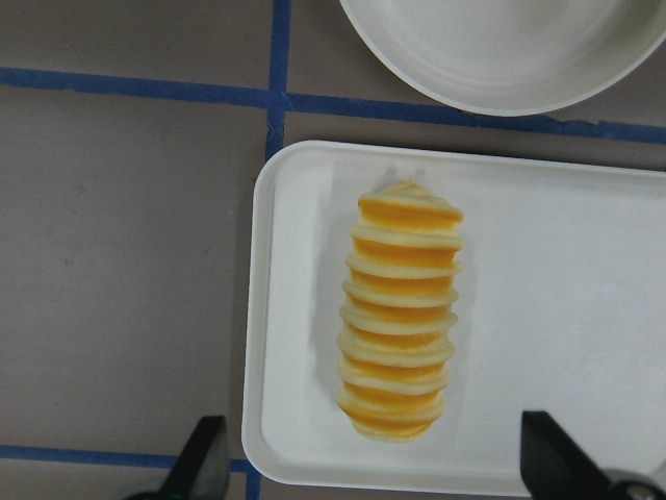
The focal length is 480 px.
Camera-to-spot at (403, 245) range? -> 251 mm
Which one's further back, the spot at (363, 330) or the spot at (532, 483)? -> The spot at (363, 330)
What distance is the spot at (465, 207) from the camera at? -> 289 mm
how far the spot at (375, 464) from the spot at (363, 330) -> 118 mm
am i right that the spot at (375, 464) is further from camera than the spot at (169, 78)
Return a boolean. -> True
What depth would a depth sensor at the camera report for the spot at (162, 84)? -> 270 mm
